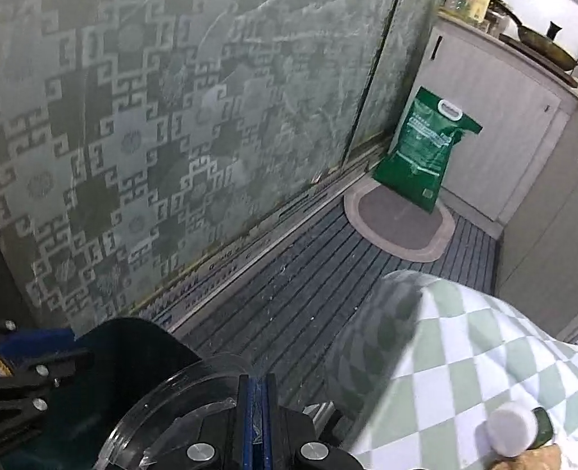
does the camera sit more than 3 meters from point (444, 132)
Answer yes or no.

no

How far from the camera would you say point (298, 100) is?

0.601 meters

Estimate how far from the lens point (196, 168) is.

0.455 meters

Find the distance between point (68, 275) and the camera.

0.336 meters

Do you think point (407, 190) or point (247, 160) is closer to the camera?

point (247, 160)

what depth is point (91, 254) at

0.359 meters

